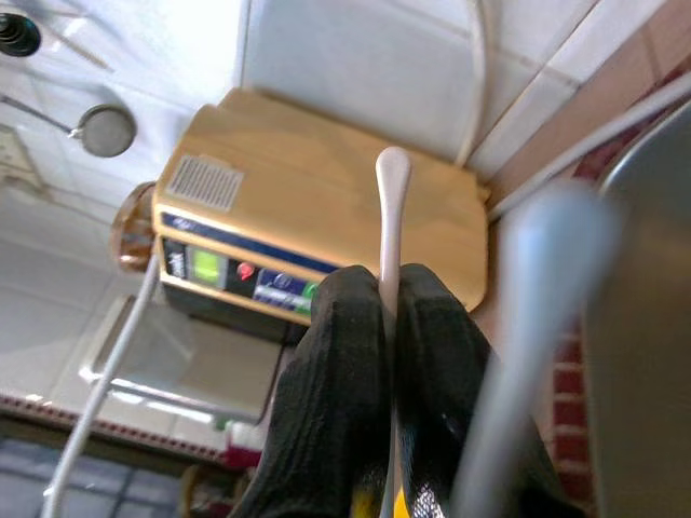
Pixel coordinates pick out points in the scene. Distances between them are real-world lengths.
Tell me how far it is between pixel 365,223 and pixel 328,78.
14.8 cm

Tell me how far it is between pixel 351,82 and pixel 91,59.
28.2 cm

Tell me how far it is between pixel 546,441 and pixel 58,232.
89.8 cm

